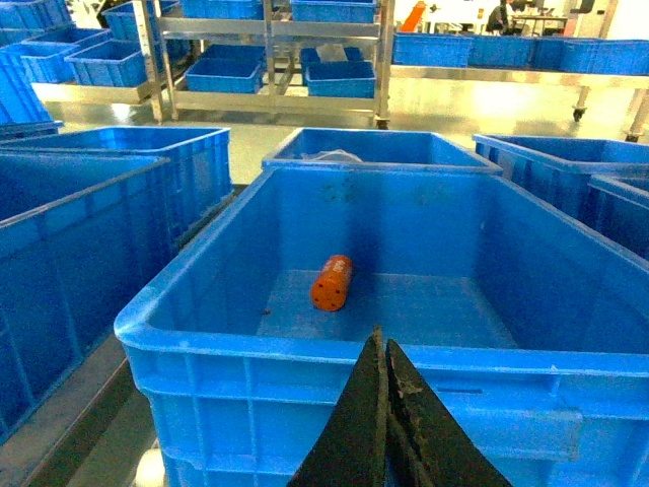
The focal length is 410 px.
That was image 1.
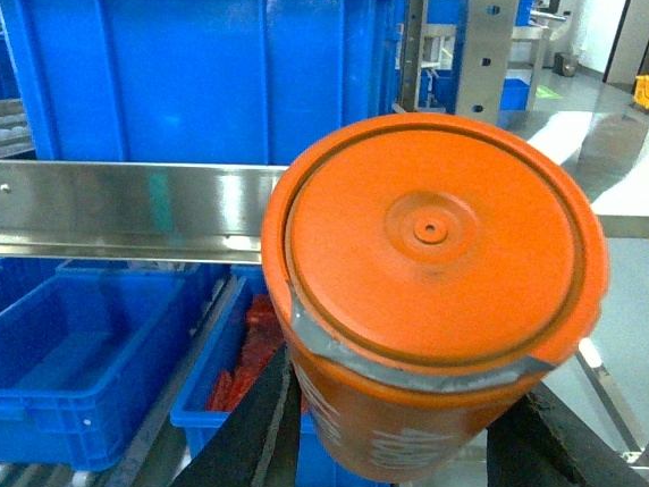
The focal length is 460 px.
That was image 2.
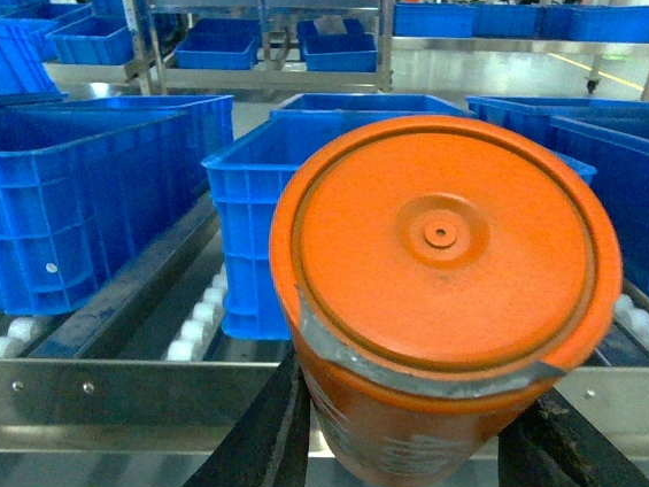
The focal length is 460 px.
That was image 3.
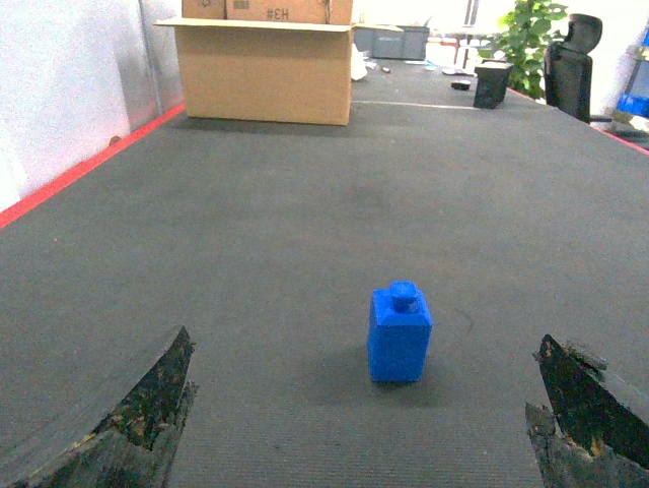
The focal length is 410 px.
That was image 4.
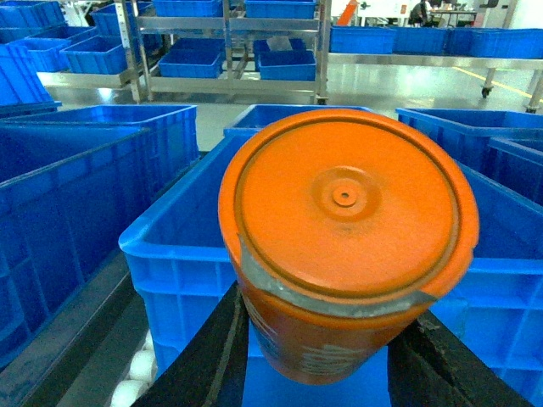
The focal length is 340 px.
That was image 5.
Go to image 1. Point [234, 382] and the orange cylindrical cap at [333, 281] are 0.32 meters apart.
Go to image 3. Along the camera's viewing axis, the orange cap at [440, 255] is 0.06 meters out.
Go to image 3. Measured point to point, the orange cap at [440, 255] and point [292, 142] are 0.73 meters apart.
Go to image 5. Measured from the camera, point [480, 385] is 0.06 meters away.
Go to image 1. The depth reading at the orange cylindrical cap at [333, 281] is 0.50 meters.
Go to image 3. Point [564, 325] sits 0.06 meters from the camera.
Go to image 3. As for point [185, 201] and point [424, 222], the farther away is point [185, 201].
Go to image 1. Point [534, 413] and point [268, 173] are 0.43 meters apart.
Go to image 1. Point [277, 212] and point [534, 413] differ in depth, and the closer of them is point [534, 413].
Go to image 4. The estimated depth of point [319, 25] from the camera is 1.03 meters.
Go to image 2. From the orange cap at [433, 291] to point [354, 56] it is 0.33 meters.
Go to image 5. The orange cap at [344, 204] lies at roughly 0.06 meters from the camera.
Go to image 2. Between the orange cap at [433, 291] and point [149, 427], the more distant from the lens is point [149, 427].
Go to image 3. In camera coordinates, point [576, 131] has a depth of 0.67 meters.
